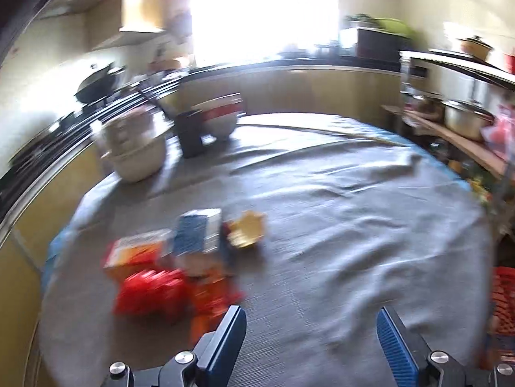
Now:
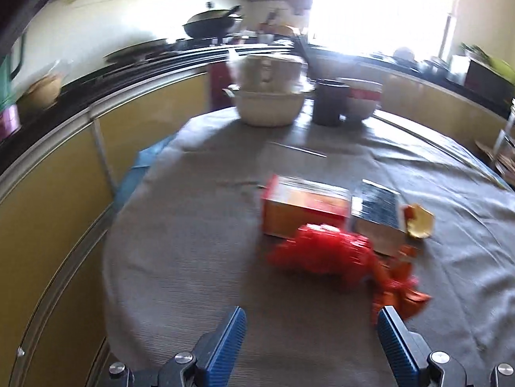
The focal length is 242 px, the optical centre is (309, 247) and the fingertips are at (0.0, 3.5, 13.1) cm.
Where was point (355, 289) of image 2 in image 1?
[181, 318]
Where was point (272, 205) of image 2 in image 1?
[110, 269]
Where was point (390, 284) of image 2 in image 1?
[206, 305]
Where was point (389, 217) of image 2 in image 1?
[196, 243]
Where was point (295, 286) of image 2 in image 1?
[142, 327]
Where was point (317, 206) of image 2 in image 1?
[136, 258]
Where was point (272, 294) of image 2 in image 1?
[129, 339]
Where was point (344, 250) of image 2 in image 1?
[151, 291]
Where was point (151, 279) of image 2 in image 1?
[67, 347]
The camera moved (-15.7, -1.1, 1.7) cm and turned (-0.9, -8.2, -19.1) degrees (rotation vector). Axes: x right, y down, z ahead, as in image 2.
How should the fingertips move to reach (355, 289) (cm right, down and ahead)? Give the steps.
Match in image 1: (181, 318)
Lens distortion: too large to triangulate
Depth by eye ≈ 22.0 cm
Right of the camera = (x - centre x) * depth / focal length = (355 - 309) * 22.0 / 242 = 4.2 cm
Down from the camera = (y - centre y) * depth / focal length = (289 - 247) * 22.0 / 242 = 3.8 cm
Offset = (right, down, depth) - fingertips = (4.2, 3.8, 22.0) - (0.0, 3.5, 13.1) = (4.2, 0.3, 8.9) cm
Between the fingers? no
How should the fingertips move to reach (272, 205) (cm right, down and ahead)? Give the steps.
Match in image 1: (110, 269)
Lens distortion: too large to triangulate
Depth by eye ≈ 21.8 cm
Right of the camera = (x - centre x) * depth / focal length = (272 - 309) * 21.8 / 242 = -3.3 cm
Down from the camera = (y - centre y) * depth / focal length = (205 - 247) * 21.8 / 242 = -3.8 cm
Offset = (right, down, depth) - fingertips = (-3.3, -3.8, 21.8) - (0.0, 3.5, 13.1) = (-3.3, -7.3, 8.7) cm
Between the fingers? no
